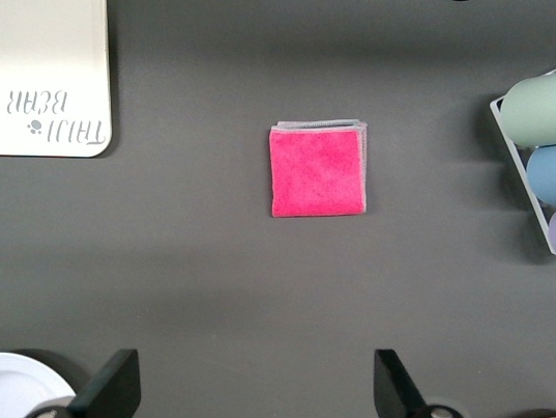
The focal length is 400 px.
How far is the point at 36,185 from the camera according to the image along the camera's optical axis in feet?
1.802

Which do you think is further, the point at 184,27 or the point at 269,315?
the point at 269,315

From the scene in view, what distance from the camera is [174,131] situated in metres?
0.533

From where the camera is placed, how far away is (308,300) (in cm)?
55.6

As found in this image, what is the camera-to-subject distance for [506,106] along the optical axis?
0.453m

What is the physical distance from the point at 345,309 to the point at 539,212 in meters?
0.283

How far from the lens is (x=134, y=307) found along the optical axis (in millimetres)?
567

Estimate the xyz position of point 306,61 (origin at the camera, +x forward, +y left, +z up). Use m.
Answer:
(0.515, -0.037, 0.187)

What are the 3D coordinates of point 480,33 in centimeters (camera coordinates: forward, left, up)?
(50.3, -25.3, 21.8)

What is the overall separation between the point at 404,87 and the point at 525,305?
0.340 meters

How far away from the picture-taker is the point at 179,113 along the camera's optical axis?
529 millimetres

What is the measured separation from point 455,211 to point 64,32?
56.2 cm

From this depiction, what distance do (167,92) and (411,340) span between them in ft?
1.557

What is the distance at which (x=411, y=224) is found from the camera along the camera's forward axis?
1.762 ft

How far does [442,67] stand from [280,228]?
29.2 cm

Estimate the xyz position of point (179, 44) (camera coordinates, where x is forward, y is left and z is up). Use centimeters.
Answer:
(51.8, 12.6, 21.1)

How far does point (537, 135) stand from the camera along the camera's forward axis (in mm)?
432

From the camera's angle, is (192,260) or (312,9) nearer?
(312,9)

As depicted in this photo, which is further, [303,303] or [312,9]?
[303,303]

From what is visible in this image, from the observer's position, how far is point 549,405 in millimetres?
562

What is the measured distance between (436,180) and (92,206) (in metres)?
0.466
